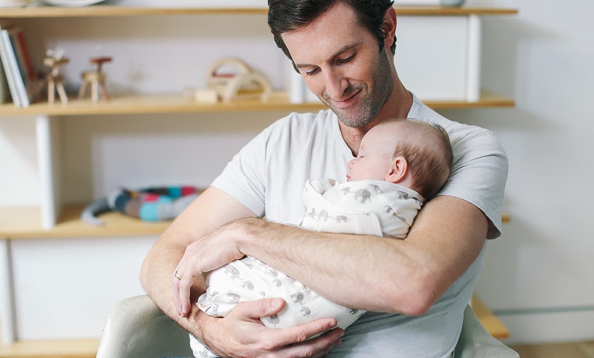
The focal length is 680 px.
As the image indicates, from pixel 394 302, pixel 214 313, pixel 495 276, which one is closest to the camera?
pixel 394 302

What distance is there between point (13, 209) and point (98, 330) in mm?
617

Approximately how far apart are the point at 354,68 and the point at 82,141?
1.71 m

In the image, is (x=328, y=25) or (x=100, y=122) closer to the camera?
(x=328, y=25)

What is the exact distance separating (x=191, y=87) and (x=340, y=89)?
1419 millimetres

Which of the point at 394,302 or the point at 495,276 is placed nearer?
the point at 394,302

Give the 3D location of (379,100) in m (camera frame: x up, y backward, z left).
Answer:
(0.18, -1.54, -0.19)

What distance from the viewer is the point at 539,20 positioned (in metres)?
2.84

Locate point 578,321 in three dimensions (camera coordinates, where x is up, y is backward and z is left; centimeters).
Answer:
(-65, -312, -130)

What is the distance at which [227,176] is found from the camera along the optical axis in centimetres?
171

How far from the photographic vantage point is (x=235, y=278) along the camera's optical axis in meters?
1.29

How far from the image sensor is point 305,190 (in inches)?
52.9

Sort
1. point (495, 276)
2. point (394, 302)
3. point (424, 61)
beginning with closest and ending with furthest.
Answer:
point (394, 302) → point (424, 61) → point (495, 276)

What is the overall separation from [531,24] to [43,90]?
2.06 metres

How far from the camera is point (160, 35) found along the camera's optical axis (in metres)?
2.79

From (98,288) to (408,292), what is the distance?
1.91 metres

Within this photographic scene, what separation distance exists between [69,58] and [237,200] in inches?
57.4

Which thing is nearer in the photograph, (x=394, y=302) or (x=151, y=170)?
(x=394, y=302)

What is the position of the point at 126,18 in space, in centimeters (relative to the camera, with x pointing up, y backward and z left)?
(65, -277, 70)

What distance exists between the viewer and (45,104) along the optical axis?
2578mm

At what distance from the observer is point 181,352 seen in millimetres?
1635

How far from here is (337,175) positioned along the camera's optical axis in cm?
157

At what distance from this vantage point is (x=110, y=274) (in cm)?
271
